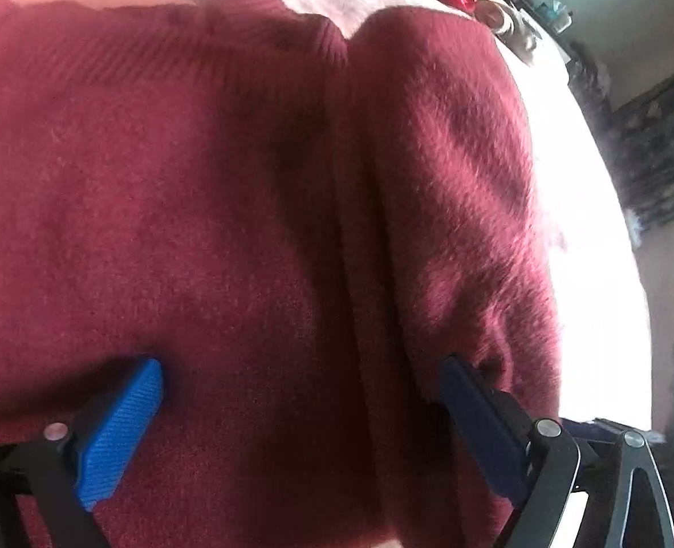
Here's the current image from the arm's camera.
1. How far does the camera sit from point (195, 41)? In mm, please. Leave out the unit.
151
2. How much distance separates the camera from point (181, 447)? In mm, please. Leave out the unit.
100
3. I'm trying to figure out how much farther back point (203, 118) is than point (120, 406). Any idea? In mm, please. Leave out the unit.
59
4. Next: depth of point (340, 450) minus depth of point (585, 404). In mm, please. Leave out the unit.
-155
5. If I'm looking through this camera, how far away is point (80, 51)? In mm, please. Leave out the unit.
114
